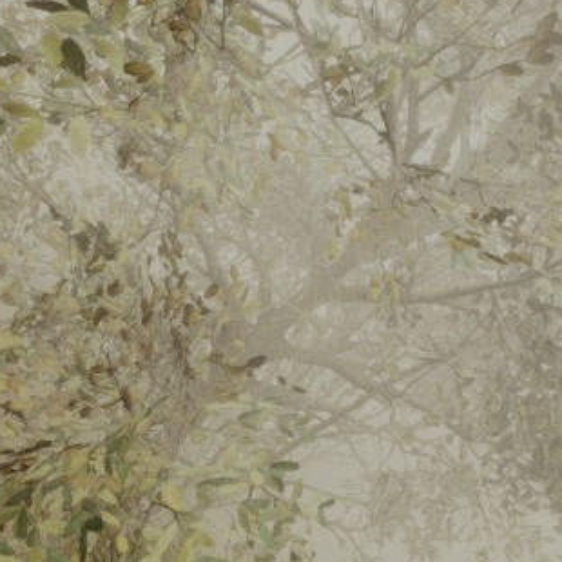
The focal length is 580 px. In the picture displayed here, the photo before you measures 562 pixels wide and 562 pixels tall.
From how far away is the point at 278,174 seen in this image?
36.3 feet

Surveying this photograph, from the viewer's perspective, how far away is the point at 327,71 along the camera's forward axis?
346 cm

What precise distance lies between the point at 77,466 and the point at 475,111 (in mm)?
11225

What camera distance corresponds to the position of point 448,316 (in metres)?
6.95

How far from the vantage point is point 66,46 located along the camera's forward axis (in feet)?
8.38

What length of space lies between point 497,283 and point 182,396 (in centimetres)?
440

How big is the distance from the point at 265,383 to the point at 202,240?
2276mm

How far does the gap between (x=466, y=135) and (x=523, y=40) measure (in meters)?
5.65

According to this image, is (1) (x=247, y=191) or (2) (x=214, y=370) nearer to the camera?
(1) (x=247, y=191)

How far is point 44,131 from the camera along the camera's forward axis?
815cm

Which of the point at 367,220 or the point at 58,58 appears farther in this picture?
the point at 367,220

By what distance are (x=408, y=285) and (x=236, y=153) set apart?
4.89 meters

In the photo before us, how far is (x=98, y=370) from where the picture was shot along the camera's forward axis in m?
4.04

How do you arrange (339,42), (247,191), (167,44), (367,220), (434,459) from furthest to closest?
(434,459)
(247,191)
(339,42)
(167,44)
(367,220)

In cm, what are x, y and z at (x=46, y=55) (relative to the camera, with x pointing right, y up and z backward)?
(-98, 96, -256)

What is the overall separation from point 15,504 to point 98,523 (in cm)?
92

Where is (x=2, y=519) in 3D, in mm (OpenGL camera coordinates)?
(-1361, -1184, -3031)

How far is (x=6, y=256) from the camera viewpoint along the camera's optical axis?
454 cm

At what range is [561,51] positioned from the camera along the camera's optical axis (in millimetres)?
6884

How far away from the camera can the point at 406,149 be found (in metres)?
7.24

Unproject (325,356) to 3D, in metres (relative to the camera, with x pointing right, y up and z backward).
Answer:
(0.69, -1.09, -8.41)

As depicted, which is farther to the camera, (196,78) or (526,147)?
(526,147)

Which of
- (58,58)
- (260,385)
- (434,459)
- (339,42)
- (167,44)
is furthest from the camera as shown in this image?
(260,385)
